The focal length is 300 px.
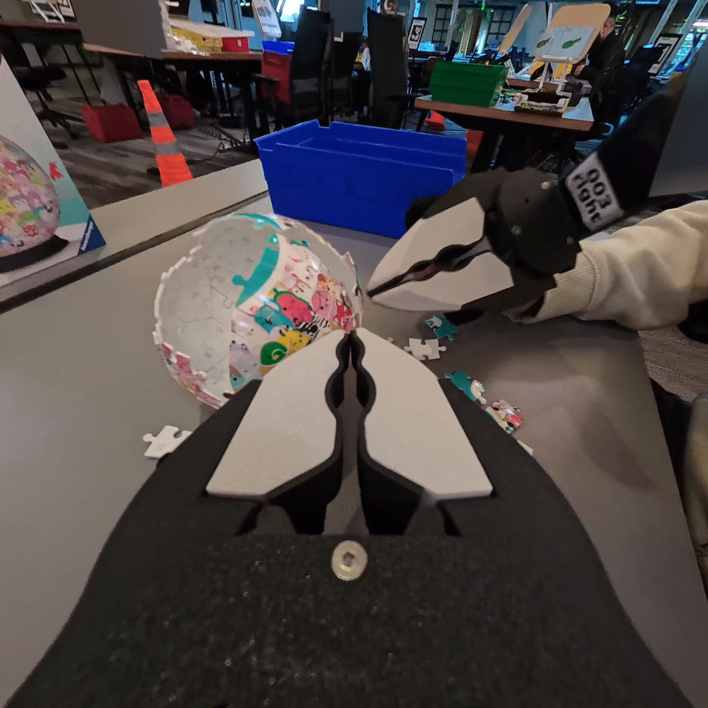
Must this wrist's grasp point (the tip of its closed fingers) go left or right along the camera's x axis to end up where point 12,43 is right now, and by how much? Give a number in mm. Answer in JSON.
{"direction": "left", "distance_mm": 3123}

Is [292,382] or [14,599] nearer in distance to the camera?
[292,382]

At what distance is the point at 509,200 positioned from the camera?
0.626 ft

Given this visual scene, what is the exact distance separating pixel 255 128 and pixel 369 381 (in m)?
3.863

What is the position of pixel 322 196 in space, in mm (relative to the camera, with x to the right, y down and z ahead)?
(-47, -233, 440)

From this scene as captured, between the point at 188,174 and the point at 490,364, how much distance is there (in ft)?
6.523

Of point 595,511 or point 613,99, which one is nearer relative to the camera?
point 595,511

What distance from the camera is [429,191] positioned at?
1.262 feet

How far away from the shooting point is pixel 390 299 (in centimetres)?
17.7

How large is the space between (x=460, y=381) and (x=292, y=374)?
19.6 cm

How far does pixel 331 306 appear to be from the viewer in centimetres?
16.0

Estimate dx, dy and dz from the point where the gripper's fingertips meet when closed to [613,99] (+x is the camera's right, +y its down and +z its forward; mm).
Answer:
(2386, -2331, 2584)

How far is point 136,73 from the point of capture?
2.668 m

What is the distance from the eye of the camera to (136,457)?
0.657 ft

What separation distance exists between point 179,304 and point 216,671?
0.151 metres

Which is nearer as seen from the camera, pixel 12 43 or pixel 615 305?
pixel 615 305

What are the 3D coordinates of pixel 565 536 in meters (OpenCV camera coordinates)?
(0.040, 0.034, 0.056)

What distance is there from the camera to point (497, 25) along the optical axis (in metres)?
4.793

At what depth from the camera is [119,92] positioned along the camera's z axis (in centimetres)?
353.7

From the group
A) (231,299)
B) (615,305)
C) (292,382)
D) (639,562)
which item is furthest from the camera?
(615,305)

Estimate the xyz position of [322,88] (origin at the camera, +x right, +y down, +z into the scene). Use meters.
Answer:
(-0.276, -2.323, 2.601)

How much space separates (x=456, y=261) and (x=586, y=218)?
0.082m

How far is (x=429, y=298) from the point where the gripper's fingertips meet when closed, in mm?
62

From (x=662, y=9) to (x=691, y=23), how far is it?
1.533ft

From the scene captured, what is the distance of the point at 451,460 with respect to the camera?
7.0 cm

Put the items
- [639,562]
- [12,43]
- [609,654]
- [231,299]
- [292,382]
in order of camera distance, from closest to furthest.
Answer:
[609,654], [292,382], [231,299], [639,562], [12,43]

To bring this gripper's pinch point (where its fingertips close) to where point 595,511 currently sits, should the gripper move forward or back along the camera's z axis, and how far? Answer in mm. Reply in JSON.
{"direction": "forward", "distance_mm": 48}
